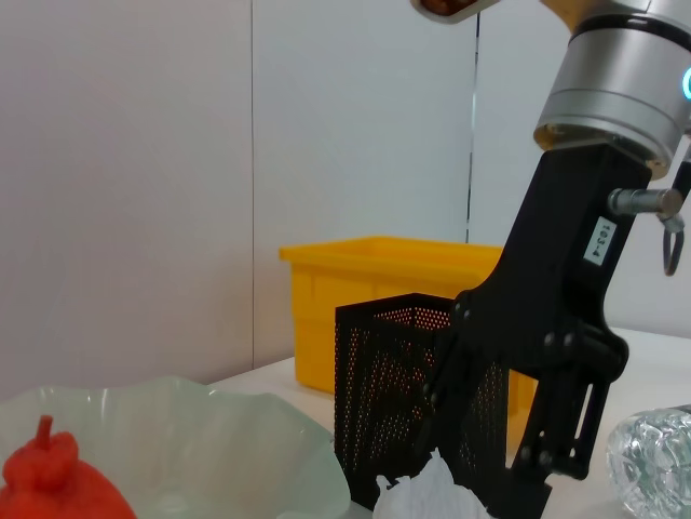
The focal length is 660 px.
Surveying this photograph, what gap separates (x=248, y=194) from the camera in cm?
59.5

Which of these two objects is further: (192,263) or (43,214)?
(192,263)

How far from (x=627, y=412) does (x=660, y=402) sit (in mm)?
43

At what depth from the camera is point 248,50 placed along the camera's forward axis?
577 mm

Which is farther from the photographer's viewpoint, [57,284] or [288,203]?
[288,203]

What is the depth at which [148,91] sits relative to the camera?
50.4cm

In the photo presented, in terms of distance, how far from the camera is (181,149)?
1.748 ft

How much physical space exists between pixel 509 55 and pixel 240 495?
0.68 metres

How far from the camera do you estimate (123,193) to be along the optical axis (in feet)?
1.63

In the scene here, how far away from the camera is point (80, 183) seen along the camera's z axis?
0.47m

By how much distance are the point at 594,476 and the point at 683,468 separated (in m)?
0.08

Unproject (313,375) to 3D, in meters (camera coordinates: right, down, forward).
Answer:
(-0.020, 0.094, 0.541)

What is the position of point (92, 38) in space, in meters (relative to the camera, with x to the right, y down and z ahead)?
(-0.172, -0.156, 0.464)

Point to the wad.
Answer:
[423,496]

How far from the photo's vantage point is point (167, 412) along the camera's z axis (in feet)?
1.26

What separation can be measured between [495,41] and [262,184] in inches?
16.45

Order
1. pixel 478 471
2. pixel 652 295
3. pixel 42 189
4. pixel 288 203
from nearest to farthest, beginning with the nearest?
pixel 478 471, pixel 42 189, pixel 288 203, pixel 652 295

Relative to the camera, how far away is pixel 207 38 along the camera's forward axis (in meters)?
0.54
